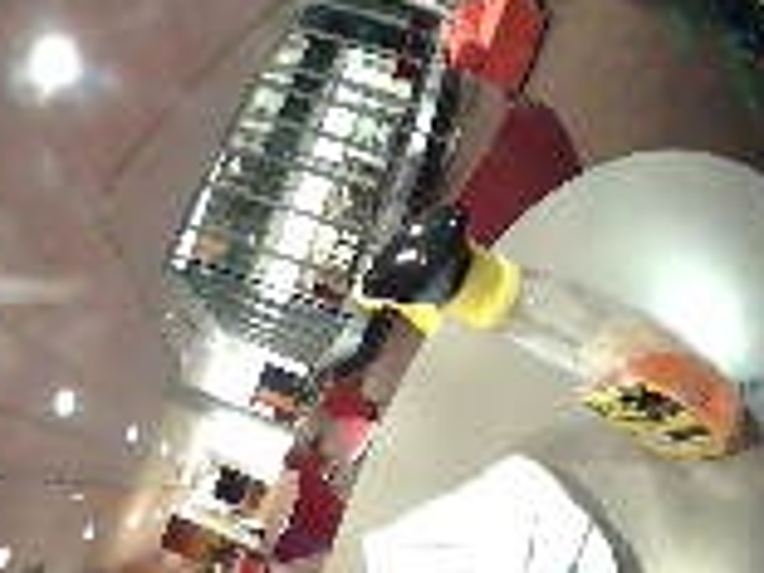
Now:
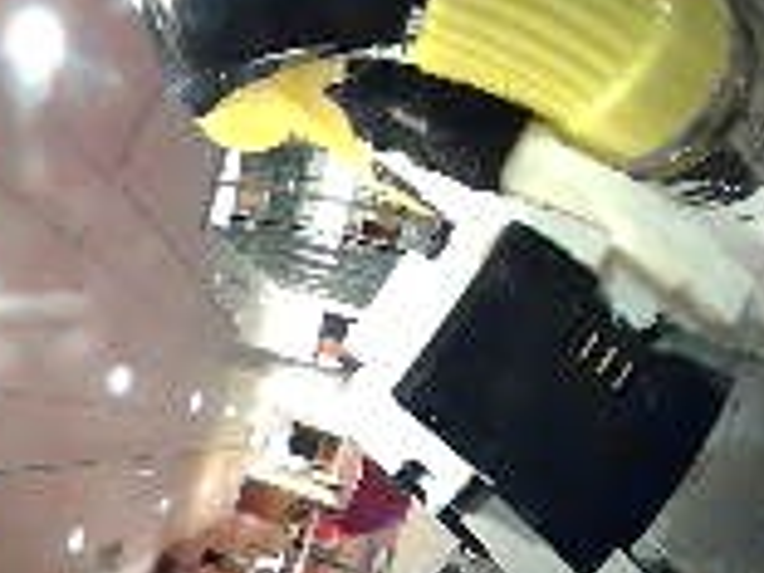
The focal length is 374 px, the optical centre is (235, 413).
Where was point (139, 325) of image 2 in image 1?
[93, 351]
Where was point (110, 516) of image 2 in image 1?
[37, 536]
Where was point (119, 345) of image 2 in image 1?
[73, 367]
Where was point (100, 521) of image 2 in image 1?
[27, 539]
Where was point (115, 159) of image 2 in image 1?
[95, 195]
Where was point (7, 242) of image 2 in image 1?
out of view
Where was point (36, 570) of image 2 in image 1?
out of view
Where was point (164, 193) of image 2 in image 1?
[133, 231]
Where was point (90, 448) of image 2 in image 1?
[28, 465]
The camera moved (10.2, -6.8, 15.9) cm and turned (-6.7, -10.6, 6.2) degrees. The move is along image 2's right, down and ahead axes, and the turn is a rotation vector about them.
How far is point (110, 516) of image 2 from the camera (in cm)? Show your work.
Same point in image 1: (37, 536)
Lens distortion: too large to triangulate
Depth by eye ≈ 406.6 cm
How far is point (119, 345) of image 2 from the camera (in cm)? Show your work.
Same point in image 1: (73, 367)
Lens distortion: too large to triangulate
Depth by eye ≈ 344.6 cm
